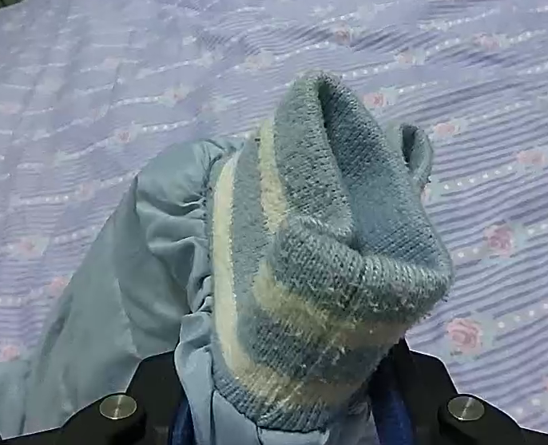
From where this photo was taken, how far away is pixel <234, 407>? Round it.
0.09 m
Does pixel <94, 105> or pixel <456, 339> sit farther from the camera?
pixel <94, 105>
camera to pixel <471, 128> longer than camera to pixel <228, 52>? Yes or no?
no
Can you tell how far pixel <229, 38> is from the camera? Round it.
0.50 m
